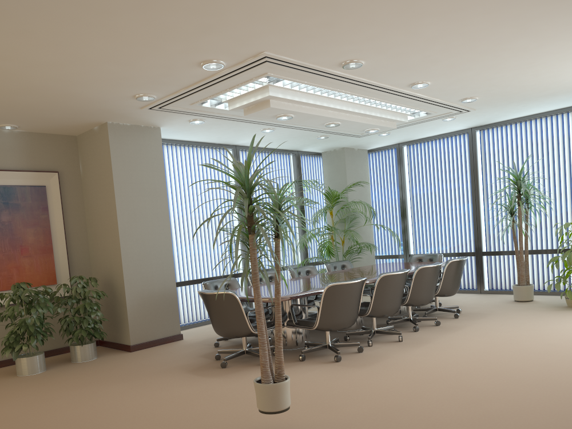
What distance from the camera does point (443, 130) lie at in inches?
368

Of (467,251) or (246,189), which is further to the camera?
(467,251)

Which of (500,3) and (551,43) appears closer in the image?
(500,3)

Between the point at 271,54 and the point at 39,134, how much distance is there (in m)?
3.93

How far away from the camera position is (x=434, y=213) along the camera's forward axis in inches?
394

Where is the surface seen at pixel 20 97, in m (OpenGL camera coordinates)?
(-2.77, 1.21, -5.43)

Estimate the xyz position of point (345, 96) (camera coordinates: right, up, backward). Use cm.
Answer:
(75, 147, -655)

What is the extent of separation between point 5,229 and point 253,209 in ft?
15.4

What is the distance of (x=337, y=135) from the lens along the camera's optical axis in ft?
29.3

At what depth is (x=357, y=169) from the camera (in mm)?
10578

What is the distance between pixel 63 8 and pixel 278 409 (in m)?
3.08

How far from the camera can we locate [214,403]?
4184 mm

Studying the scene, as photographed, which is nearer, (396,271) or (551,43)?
(551,43)

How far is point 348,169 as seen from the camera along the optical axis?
10.4m

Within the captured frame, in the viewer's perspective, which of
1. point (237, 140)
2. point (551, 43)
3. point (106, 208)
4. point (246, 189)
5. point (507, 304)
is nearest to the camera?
point (246, 189)

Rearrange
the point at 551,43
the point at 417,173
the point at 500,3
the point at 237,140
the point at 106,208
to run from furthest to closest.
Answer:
the point at 417,173
the point at 237,140
the point at 106,208
the point at 551,43
the point at 500,3

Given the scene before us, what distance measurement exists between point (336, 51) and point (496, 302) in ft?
17.4

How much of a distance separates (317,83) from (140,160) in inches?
107

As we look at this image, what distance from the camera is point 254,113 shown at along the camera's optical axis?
6176mm

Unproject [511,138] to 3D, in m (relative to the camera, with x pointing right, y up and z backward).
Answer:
(3.95, 1.32, -9.02)

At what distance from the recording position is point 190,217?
8477 mm

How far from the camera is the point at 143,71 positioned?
4.97 metres

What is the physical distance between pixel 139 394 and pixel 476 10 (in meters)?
4.43
